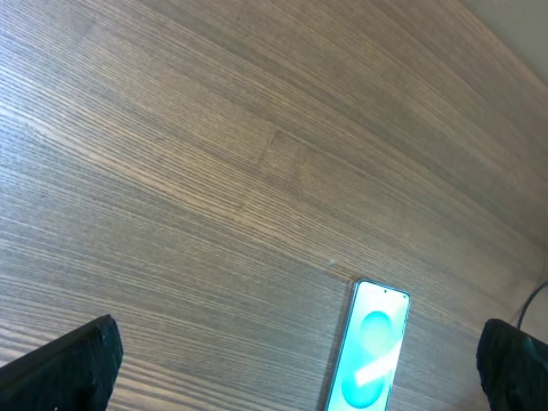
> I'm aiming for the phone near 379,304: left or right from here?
right
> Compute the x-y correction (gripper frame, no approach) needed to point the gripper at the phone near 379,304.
right 7.5 cm, down 18.0 cm
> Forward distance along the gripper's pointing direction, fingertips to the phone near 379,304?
22.1 cm
